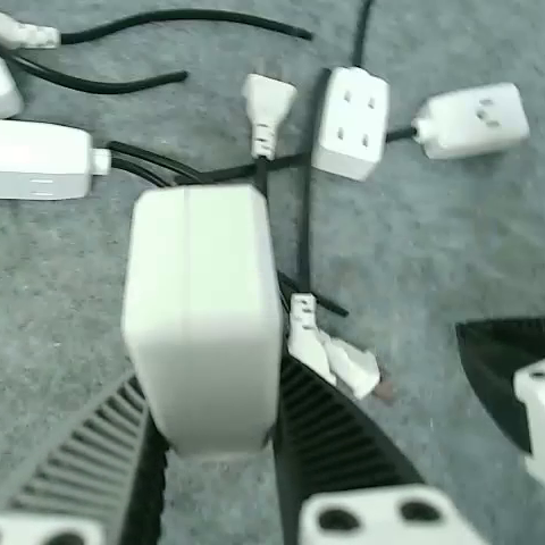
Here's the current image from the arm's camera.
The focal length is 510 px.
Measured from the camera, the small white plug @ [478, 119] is 261mm away.
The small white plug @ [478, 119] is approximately 33mm in width.
